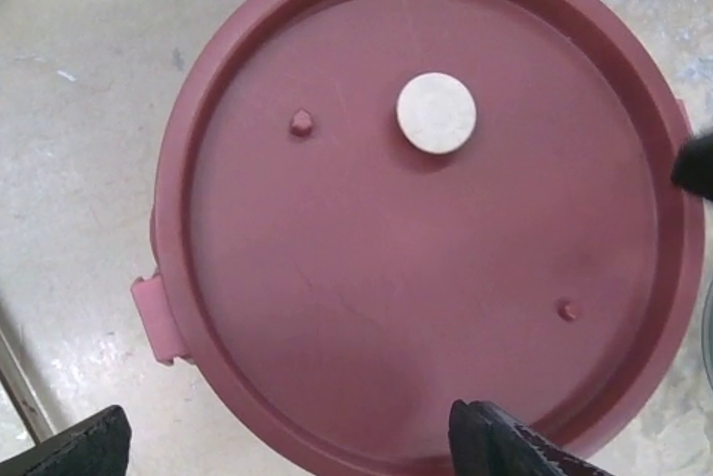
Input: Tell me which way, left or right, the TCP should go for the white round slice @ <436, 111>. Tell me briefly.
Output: Relative to my fingers, the white round slice @ <436, 111> is on my right.
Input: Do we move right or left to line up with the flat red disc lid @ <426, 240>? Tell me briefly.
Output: Compared with the jaws, the flat red disc lid @ <426, 240> is off to the right.
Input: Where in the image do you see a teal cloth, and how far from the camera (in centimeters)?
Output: I can't tell, because I don't see any teal cloth.
